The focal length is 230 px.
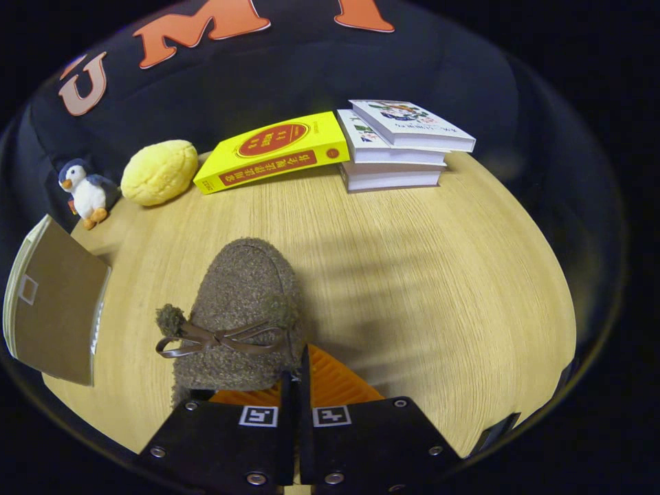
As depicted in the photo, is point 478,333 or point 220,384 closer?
point 220,384

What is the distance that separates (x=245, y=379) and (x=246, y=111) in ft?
1.975

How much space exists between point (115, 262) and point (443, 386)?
1.713 feet

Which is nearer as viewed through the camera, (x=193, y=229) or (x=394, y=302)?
(x=394, y=302)

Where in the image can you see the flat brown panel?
(53, 313)

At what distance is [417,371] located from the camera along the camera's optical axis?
16.2 cm

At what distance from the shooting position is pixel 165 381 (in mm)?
157

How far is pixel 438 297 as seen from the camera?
8.00 inches

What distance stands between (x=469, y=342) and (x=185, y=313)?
0.310m

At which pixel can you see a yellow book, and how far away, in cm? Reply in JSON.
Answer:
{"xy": [274, 150], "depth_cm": 30.9}

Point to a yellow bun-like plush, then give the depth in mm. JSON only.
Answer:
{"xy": [159, 171], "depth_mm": 292}

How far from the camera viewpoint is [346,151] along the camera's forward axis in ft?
0.984

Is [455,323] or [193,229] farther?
[193,229]

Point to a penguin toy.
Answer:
(85, 190)

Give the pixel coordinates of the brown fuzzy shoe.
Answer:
(242, 309)

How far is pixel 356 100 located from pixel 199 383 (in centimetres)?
54.9

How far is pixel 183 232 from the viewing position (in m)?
0.296

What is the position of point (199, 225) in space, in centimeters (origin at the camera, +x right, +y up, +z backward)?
(-19.6, 4.1, -30.1)

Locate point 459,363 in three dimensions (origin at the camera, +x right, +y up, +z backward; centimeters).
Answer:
(12.7, -12.0, -15.9)

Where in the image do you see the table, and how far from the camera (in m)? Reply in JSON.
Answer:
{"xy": [435, 275], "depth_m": 0.218}

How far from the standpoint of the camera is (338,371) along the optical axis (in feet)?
0.345

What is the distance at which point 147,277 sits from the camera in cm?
24.9

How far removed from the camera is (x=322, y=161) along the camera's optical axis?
0.312 meters
